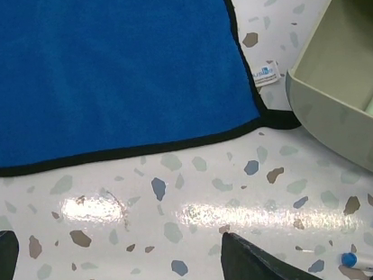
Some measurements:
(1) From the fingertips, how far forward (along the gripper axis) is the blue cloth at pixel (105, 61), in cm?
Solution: about 24.3 cm
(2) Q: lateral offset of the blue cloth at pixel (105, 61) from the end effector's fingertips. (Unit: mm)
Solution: 22 mm left
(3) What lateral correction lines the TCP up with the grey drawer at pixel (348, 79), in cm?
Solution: 19.9 cm right
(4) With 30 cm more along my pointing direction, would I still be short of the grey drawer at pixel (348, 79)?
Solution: no
